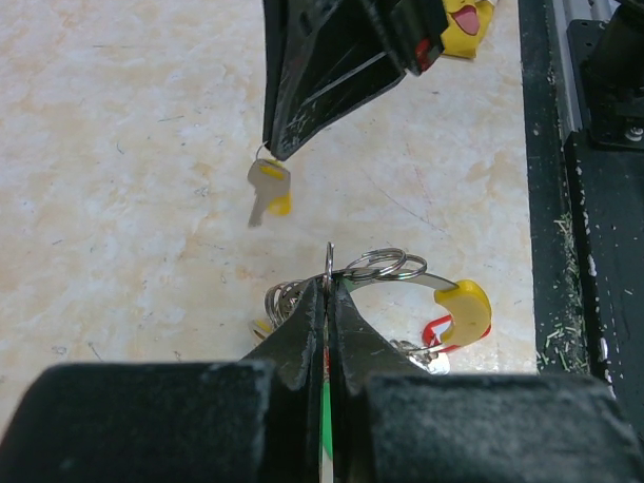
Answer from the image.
Q: Distance of point column 501, row 439 from the lens? Use centimeters. Return JSON.
A: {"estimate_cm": 3.0}
Q: Distance from camera: which is greater, point column 358, row 339 or point column 139, row 113? Return JSON.
A: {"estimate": "point column 139, row 113"}
Q: How far does point column 477, row 20 sit from point column 358, row 339? Use centimeters. Return JSON.
A: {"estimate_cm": 44.9}
Q: Does point column 199, row 147 sit beyond the 60 centimetres mark from the camera? Return JSON.
A: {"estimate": false}
